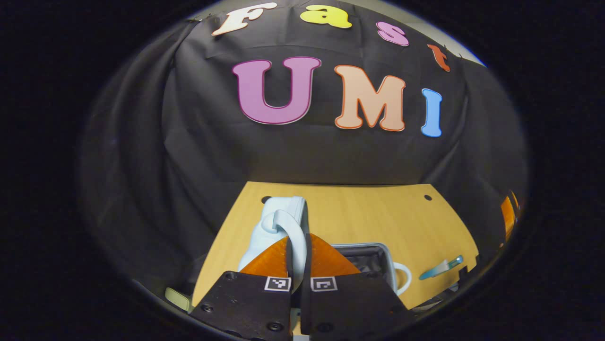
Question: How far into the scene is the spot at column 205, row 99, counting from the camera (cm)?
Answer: ~46.6 cm

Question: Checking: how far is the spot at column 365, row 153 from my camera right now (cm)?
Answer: ~61.9 cm

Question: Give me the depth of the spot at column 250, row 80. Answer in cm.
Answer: ~43.7 cm

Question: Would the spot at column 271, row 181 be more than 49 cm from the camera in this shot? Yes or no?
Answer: yes

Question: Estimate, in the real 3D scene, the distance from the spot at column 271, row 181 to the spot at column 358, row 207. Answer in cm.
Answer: ~42.6 cm

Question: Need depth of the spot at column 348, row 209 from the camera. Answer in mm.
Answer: ~585 mm

